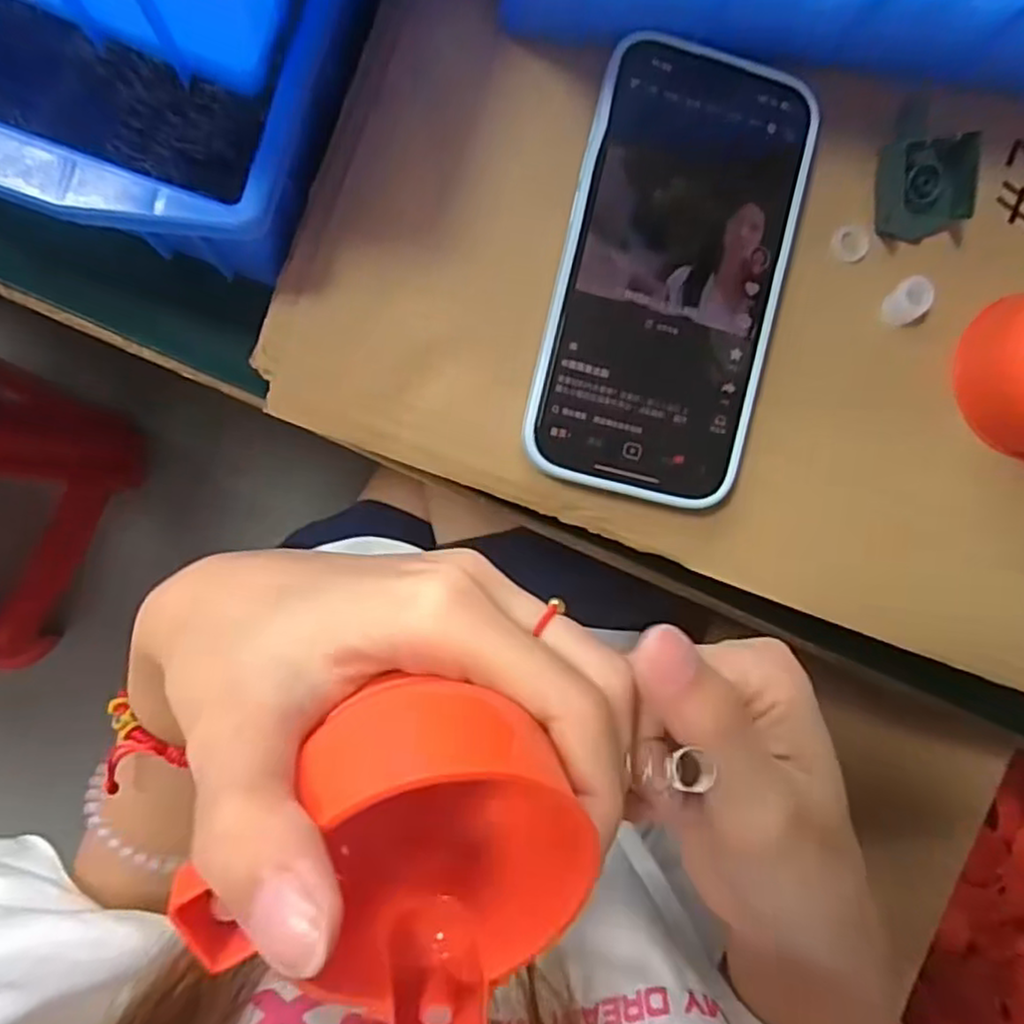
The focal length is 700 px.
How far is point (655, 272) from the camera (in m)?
0.229
